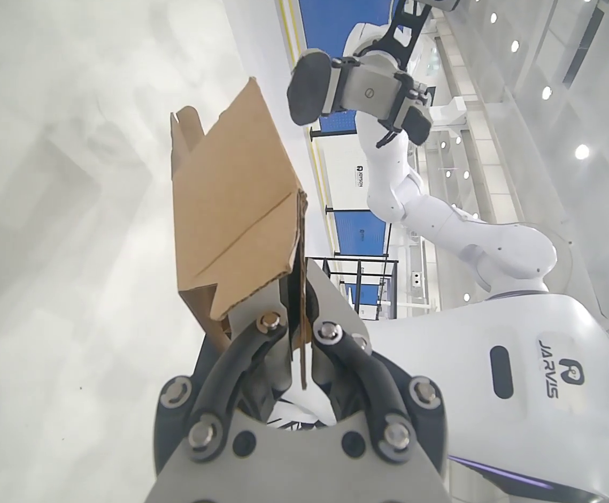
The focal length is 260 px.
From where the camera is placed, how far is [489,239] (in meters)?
0.498

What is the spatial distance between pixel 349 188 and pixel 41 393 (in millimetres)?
4143

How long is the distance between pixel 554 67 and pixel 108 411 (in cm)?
565.2

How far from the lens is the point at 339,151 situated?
361.9 centimetres

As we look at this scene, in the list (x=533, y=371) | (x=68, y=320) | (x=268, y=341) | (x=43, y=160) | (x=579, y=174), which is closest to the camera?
(x=268, y=341)

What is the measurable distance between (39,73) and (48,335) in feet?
0.687

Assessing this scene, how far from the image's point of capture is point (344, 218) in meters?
4.433

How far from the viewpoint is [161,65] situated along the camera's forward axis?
30.7 centimetres

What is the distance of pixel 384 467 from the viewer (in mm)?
51

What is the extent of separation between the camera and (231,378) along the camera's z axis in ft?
0.232

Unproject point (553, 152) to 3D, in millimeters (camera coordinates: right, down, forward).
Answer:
(3610, -1442, 3549)

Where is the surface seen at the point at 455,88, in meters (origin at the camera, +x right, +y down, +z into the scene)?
(3.085, -3.335, 5.192)

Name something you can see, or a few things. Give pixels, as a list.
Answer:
- carton (231,229)

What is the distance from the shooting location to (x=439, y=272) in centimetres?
511.4

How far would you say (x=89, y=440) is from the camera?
22.0cm

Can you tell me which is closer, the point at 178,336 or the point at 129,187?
the point at 129,187

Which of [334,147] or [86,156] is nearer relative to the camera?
[86,156]

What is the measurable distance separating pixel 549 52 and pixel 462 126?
1814 mm
